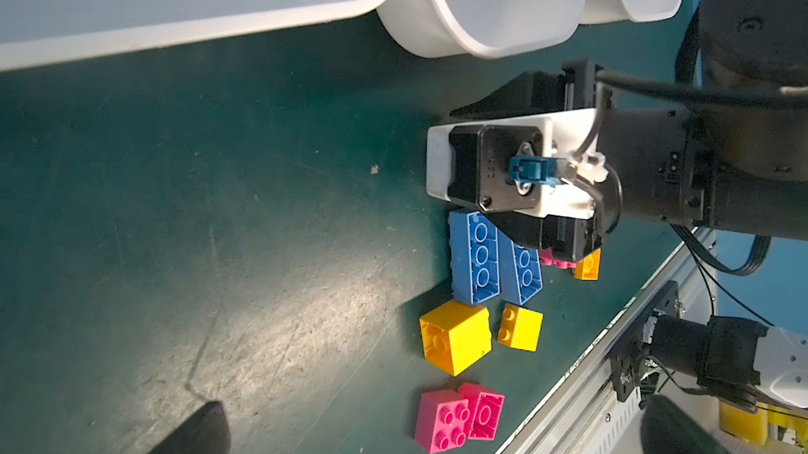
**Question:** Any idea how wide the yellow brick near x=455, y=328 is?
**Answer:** Approximately 0.049 metres.

